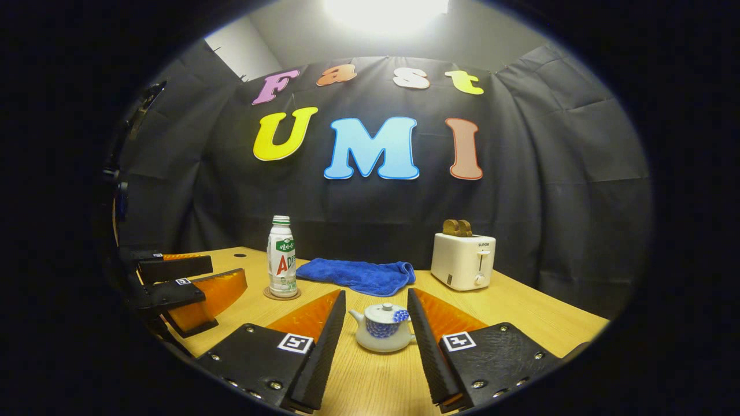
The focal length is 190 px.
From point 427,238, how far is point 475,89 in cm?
104.3

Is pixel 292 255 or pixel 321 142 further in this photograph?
pixel 321 142

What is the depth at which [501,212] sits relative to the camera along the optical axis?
659 mm

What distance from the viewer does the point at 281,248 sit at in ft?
1.109

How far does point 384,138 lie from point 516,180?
2.038 feet

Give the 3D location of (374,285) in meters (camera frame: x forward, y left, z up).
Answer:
(0.454, -0.012, -0.215)

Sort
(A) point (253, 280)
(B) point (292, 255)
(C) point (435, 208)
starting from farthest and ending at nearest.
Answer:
(C) point (435, 208), (A) point (253, 280), (B) point (292, 255)

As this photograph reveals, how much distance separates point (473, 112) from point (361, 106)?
22.97 inches

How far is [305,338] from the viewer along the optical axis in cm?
6.5

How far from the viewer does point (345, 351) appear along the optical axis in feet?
0.614

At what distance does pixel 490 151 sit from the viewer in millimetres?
695

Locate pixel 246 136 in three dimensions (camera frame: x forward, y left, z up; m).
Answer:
(0.725, 0.651, 0.458)

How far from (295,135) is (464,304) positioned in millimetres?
917

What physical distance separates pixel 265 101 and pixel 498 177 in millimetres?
1322

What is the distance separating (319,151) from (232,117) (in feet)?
2.281

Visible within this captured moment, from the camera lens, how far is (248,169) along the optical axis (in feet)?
2.353

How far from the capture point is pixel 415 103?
72.6 cm

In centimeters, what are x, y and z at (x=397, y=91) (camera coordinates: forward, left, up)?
(73.8, -13.7, 70.4)

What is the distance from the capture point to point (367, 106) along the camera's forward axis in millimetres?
727

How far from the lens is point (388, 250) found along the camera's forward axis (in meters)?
0.680

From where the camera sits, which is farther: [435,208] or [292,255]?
[435,208]

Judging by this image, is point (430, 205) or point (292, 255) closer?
point (292, 255)

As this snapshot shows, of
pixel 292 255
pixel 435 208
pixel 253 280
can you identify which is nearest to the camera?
pixel 292 255
